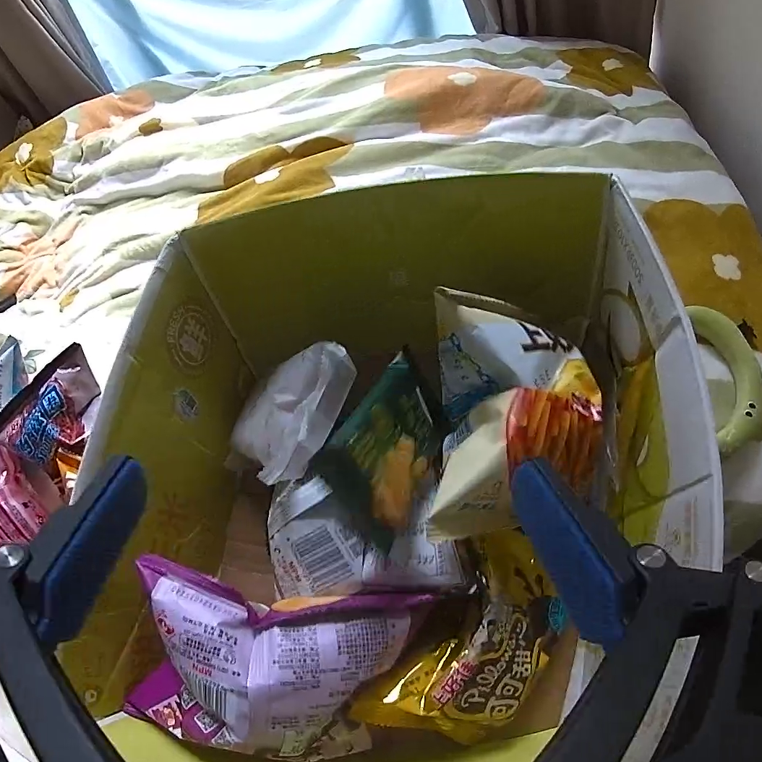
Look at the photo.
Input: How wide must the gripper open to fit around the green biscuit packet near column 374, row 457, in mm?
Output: 45
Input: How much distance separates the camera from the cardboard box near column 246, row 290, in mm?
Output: 276
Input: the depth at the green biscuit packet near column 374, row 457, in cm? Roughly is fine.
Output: 19
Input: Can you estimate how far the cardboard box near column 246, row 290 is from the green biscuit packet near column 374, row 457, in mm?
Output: 137
